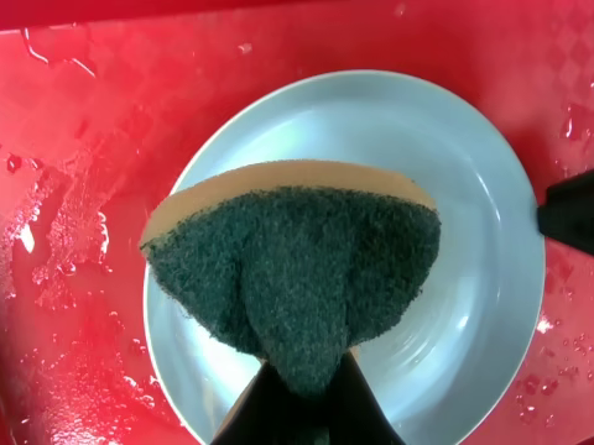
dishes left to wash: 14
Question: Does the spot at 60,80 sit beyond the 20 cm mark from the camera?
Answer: no

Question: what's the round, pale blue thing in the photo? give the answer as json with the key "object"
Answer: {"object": "plate"}

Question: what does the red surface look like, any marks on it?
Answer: it's shiny and wet, with water droplets scattered over it.

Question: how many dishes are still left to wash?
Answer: 14 dishes

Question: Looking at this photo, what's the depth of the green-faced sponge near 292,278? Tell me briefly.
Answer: 7.5 cm.

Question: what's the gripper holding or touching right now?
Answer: a sponge with a dark green scrubby side

